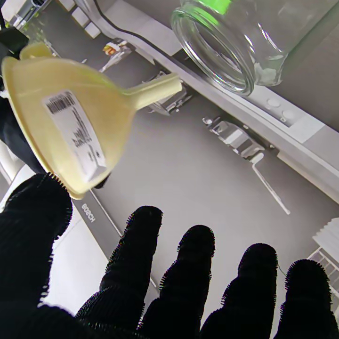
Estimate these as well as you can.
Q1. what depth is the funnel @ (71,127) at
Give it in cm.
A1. 17.5 cm

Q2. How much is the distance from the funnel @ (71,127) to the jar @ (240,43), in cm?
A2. 13.8 cm

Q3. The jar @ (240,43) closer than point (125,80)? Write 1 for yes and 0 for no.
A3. 1

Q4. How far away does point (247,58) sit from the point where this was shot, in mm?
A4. 202 mm

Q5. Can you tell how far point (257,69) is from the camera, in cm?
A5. 20.9 cm

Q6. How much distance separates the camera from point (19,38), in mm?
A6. 235 mm

